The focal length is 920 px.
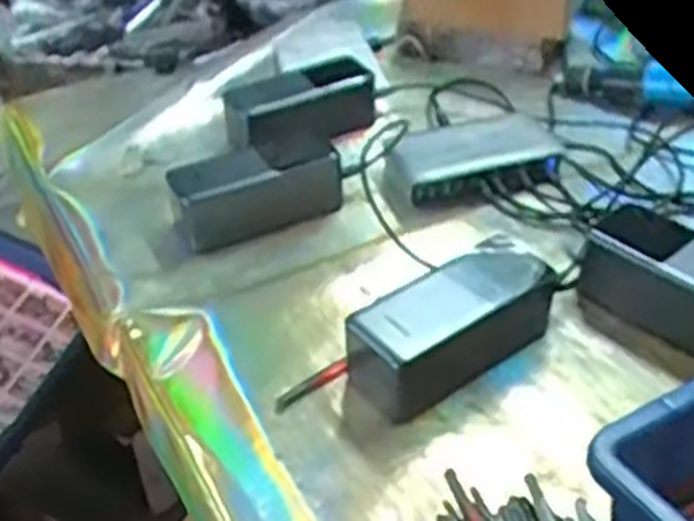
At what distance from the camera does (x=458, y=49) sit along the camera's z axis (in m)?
0.876

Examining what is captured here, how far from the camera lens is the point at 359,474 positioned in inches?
20.03

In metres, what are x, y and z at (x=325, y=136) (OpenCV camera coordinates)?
(-0.018, -0.104, 0.773)

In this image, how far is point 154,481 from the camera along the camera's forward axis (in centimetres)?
105.2

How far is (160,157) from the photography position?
2.475 ft

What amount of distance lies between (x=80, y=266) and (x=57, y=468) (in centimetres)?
37.5

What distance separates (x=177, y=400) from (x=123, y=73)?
0.436 meters

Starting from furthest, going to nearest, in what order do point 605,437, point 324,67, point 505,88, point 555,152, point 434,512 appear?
point 505,88 > point 324,67 > point 555,152 > point 434,512 > point 605,437

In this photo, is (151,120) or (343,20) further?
(343,20)

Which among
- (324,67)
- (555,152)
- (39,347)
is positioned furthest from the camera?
(39,347)

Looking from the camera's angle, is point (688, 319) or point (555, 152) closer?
point (688, 319)

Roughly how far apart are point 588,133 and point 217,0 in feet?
1.268

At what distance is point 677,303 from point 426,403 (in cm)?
16.4

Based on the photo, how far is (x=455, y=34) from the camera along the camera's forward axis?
0.867 metres

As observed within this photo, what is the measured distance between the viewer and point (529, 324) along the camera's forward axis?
1.850 ft

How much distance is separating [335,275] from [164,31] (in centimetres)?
36.3

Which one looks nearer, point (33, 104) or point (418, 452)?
point (418, 452)

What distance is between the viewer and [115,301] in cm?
65.6

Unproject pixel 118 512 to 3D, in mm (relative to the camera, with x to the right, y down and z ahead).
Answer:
(-259, 286, 1042)

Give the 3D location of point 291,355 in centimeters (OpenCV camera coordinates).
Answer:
(-3.4, 5.8, 56.7)

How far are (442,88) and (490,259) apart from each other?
31.4 cm

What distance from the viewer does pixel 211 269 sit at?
66.0 cm

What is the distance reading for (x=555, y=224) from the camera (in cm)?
65.7
